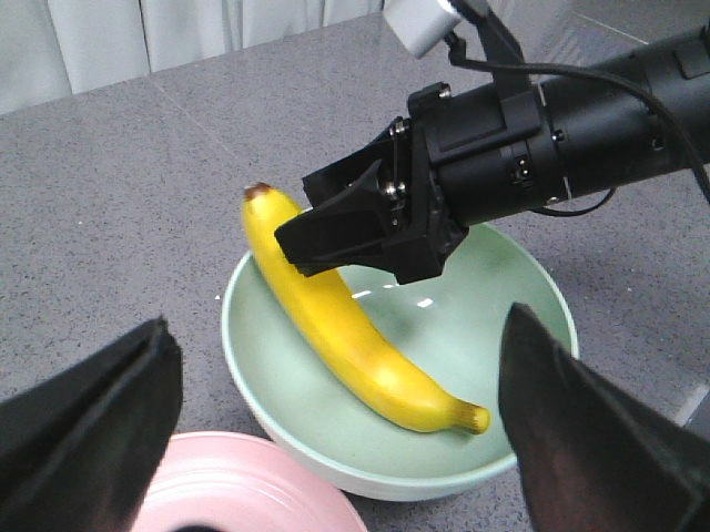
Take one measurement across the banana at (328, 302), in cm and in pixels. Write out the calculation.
Physical span: about 16.3 cm
Opposite edges: (242, 209), (444, 428)
Apparent span = sqrt((444 - 242)^2 + (428 - 209)^2) = 298 px
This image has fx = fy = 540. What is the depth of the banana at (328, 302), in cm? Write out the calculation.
Depth = focal length * physical span / apparent span = 540 * 16.3 / 298 = 29.5 cm
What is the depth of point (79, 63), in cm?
58.9
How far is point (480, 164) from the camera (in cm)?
23.5
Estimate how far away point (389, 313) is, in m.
0.382
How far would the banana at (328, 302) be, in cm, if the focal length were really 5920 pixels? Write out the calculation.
Depth = focal length * physical span / apparent span = 5920 * 16.3 / 298 = 323.8 cm
